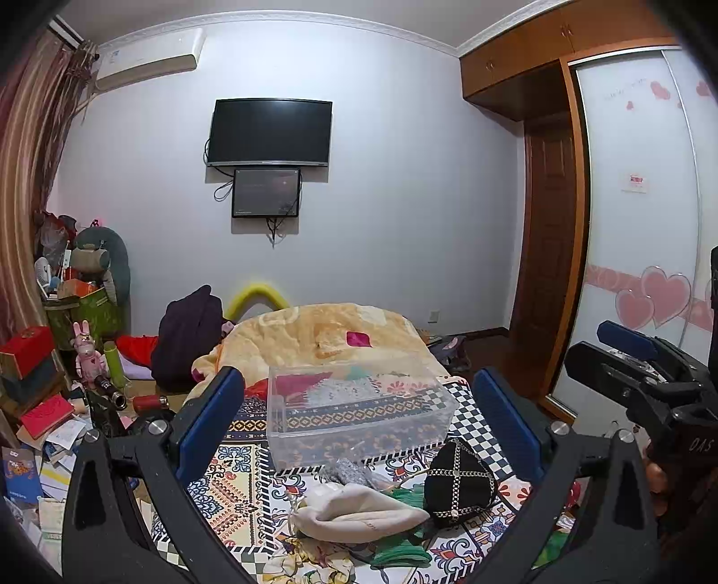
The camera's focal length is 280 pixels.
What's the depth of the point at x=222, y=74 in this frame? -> approx. 1.21 m
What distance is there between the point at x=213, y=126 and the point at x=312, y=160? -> approx. 0.66 m
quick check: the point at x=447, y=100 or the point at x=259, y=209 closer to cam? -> the point at x=259, y=209
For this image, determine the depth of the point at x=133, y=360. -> approx. 0.83 m
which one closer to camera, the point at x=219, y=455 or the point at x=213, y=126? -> the point at x=219, y=455
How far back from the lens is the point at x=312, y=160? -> approx. 1.50 m
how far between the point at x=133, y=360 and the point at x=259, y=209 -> approx. 1.06 m
